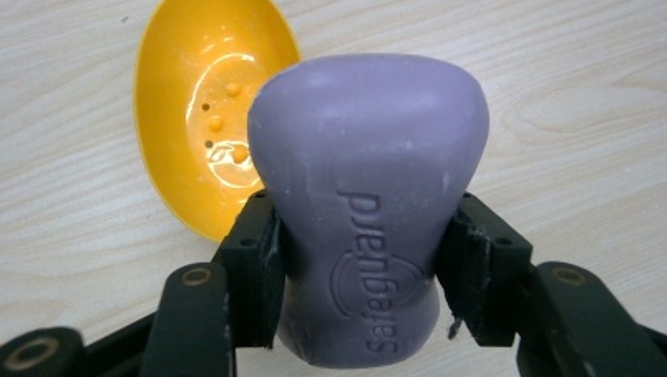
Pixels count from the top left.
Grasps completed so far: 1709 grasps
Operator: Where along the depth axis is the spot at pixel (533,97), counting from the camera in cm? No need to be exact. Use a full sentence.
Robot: The distance from the camera to the spot at pixel (533,97) comes out to 23 cm.
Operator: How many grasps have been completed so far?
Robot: 1709 grasps
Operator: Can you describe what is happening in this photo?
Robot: A black two-fingered gripper is holding a bar of Safeguard soap above a pale, wood-grained surface. An empty oval dish with small holes in it sits on the surface behind the soap.
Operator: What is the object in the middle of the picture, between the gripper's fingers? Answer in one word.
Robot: Soap
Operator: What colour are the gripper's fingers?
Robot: The gripper's fingers are black.
